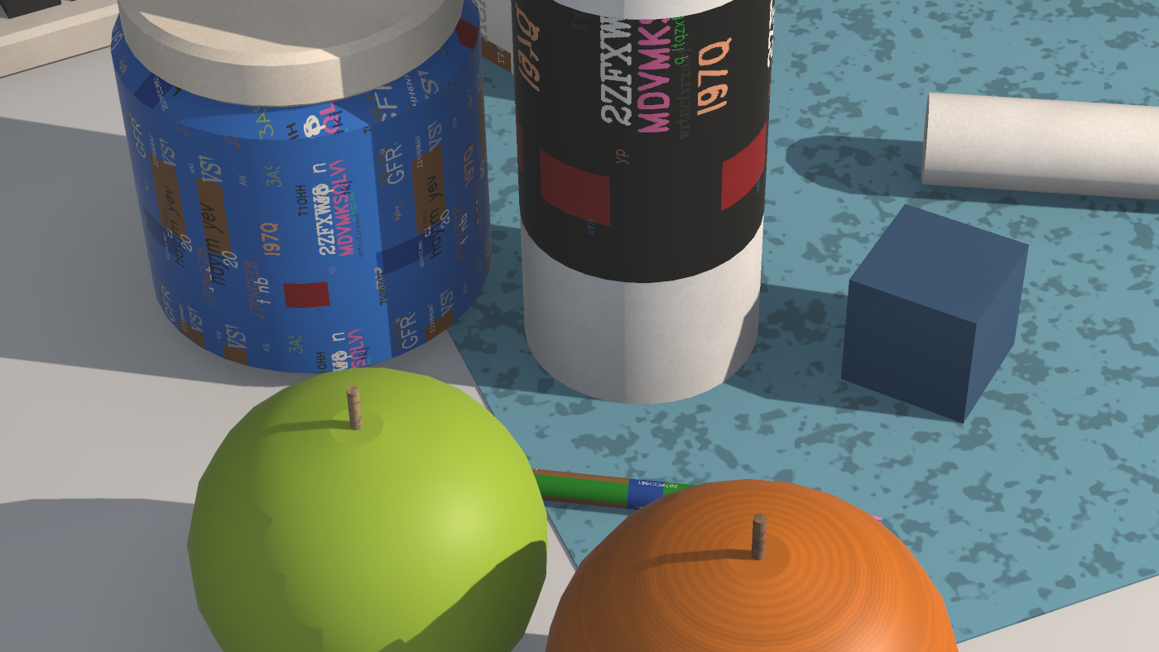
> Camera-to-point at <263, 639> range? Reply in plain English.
Roughly 472 millimetres.
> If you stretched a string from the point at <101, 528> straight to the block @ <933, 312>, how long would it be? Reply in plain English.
Somewhere around 203 millimetres.
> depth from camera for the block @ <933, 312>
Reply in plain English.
Roughly 556 millimetres from the viewpoint.
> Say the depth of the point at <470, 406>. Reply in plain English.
Approximately 493 millimetres.
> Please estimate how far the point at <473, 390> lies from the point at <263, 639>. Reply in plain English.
My estimate is 129 millimetres.
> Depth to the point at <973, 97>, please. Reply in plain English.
632 millimetres or so.
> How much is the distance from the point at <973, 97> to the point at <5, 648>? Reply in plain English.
~291 millimetres
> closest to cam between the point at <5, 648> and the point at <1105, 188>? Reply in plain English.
The point at <5, 648> is in front.
